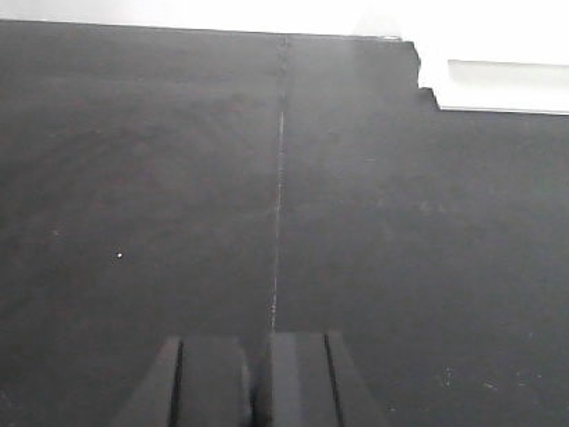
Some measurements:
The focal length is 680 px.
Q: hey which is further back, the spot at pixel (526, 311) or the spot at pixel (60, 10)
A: the spot at pixel (60, 10)
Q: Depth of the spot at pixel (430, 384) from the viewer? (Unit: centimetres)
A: 32.6 cm
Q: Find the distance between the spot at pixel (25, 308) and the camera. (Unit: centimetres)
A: 35.4 cm
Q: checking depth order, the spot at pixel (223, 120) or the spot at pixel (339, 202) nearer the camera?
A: the spot at pixel (339, 202)
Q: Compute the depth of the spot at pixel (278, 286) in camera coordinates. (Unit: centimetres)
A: 38.2 cm
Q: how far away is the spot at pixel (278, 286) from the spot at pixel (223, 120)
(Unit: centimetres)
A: 22.3 cm
